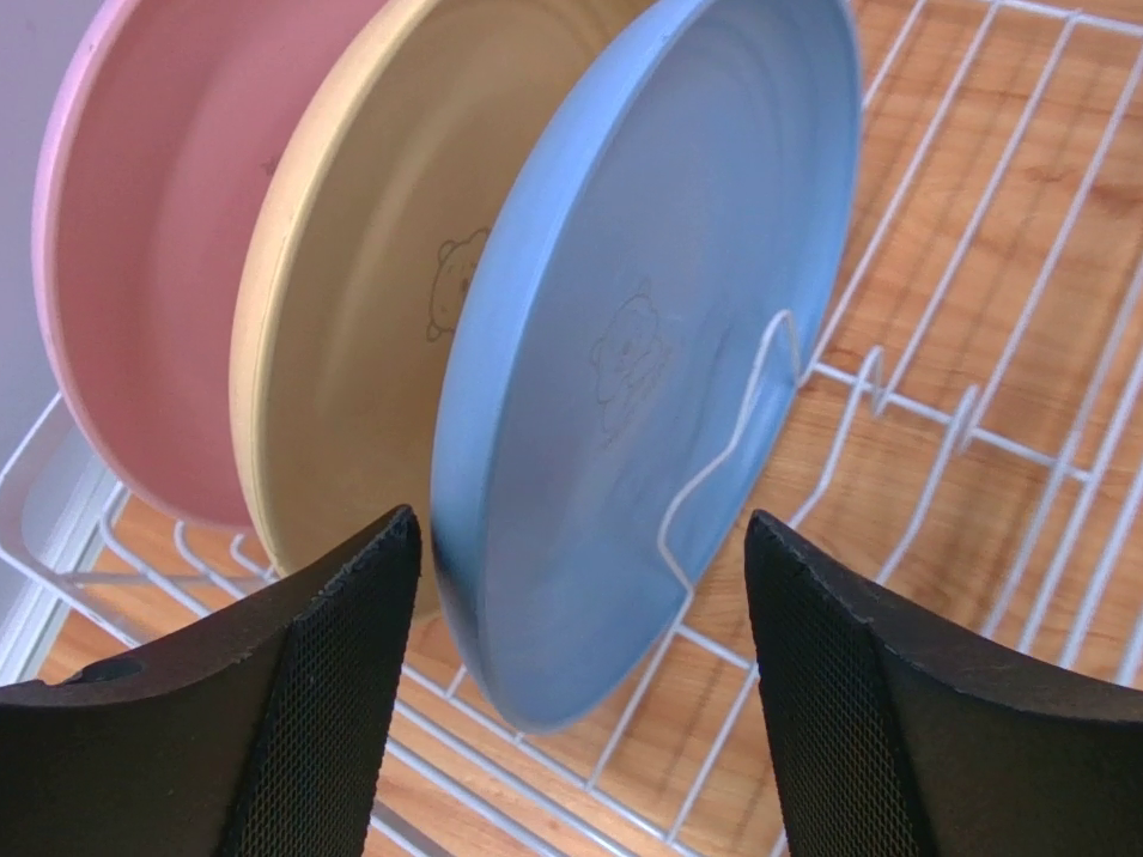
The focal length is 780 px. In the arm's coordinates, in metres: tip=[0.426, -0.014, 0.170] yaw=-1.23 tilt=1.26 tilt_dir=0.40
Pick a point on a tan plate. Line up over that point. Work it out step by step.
Tan plate: pixel (448, 83)
Spot straight below the gripper: (642, 615)
Offset right in the picture ≈ -0.033 m
Offset up in the picture ≈ 0.114 m
Picture right, in the arm's axes = (cos(yaw), sin(yaw)) = (cos(-1.23), sin(-1.23)) = (0.334, -0.942)
Picture up, in the arm's axes = (-sin(yaw), cos(yaw)) = (0.942, 0.334)
Move = offset right × picture right + offset up × picture up = -0.033 × (0.334, -0.942) + 0.114 × (0.942, 0.334) = (0.096, 0.069) m
New position = tip + move = (0.426, -0.014) + (0.096, 0.069) = (0.522, 0.055) m
Length of the move = √(0.096² + 0.069²) = 0.118 m
Lined up already (within 0.02 m)? 0.118 ≥ 0.02, so no
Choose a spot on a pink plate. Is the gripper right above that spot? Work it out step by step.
Pink plate: pixel (198, 68)
Spot straight below the gripper: (642, 615)
Offset right in the picture ≈ -0.100 m
Offset up in the picture ≈ 0.124 m
Picture right, in the arm's axes = (cos(yaw), sin(yaw)) = (cos(-1.23), sin(-1.23)) = (0.334, -0.942)
Picture up, in the arm's axes = (-sin(yaw), cos(yaw)) = (0.942, 0.334)
Move = offset right × picture right + offset up × picture up = -0.100 × (0.334, -0.942) + 0.124 × (0.942, 0.334) = (0.083, 0.136) m
New position = tip + move = (0.426, -0.014) + (0.083, 0.136) = (0.509, 0.122) m
Length of the move = √(0.083² + 0.136²) = 0.159 m
Lined up (within 0.02 m)? 0.159 ≥ 0.02, so no
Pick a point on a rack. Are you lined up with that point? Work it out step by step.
Rack: pixel (1102, 143)
Spot straight below the gripper: (642, 615)
Offset right in the picture ≈ 0.194 m
Offset up in the picture ≈ 0.197 m
Picture right, in the arm's axes = (cos(yaw), sin(yaw)) = (cos(-1.23), sin(-1.23)) = (0.334, -0.942)
Picture up, in the arm's axes = (-sin(yaw), cos(yaw)) = (0.942, 0.334)
Move = offset right × picture right + offset up × picture up = 0.194 × (0.334, -0.942) + 0.197 × (0.942, 0.334) = (0.250, -0.117) m
New position = tip + move = (0.426, -0.014) + (0.250, -0.117) = (0.676, -0.131) m
Length of the move = √(0.250² + (-0.117)²) = 0.276 m
Lined up (within 0.02 m)? 0.276 ≥ 0.02, so no
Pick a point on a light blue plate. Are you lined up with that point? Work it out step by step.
Light blue plate: pixel (666, 238)
Spot straight below the gripper: (642, 615)
Offset right in the picture ≈ 0.017 m
Offset up in the picture ≈ 0.084 m
Picture right, in the arm's axes = (cos(yaw), sin(yaw)) = (cos(-1.23), sin(-1.23)) = (0.334, -0.942)
Picture up, in the arm's axes = (-sin(yaw), cos(yaw)) = (0.942, 0.334)
Move = offset right × picture right + offset up × picture up = 0.017 × (0.334, -0.942) + 0.084 × (0.942, 0.334) = (0.085, 0.012) m
New position = tip + move = (0.426, -0.014) + (0.085, 0.012) = (0.511, -0.002) m
Length of the move = √(0.085² + 0.012²) = 0.086 m
Lined up (within 0.02 m)? 0.086 ≥ 0.02, so no
